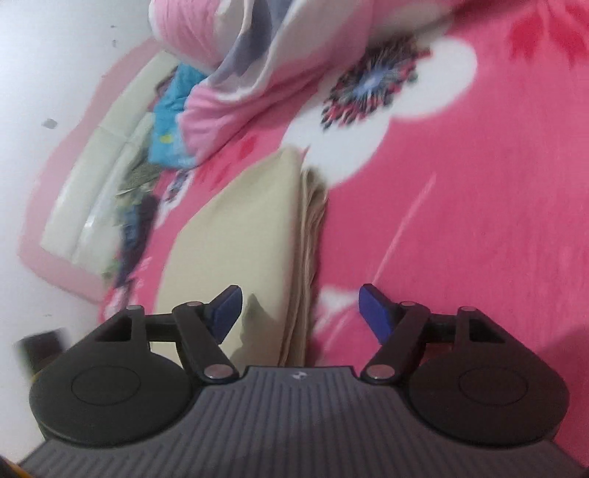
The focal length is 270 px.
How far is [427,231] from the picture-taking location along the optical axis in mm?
139

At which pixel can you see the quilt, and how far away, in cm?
[235,66], 29.6 cm

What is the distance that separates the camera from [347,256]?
0.174 metres

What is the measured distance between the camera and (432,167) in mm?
156

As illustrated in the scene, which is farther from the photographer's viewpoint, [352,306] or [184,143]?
[184,143]

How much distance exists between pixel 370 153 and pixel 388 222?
2.81 inches

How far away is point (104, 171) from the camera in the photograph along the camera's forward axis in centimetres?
106.3

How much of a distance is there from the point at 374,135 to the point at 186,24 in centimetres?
29.1

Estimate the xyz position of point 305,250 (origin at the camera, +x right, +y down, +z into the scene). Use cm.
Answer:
(0.5, 1.5, 18.9)

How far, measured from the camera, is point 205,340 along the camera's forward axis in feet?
0.226

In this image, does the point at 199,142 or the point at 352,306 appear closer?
the point at 352,306

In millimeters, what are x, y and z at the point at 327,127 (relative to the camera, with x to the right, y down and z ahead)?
(31, -107, 276)

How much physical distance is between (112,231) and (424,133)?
4.275 feet

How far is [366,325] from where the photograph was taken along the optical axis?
13.9cm

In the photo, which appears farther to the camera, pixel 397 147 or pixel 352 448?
pixel 397 147

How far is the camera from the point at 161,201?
2.655 ft

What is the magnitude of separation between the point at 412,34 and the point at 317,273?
0.863 feet

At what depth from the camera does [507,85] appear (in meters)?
0.129

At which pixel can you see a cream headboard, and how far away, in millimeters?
(95, 176), 1037 millimeters
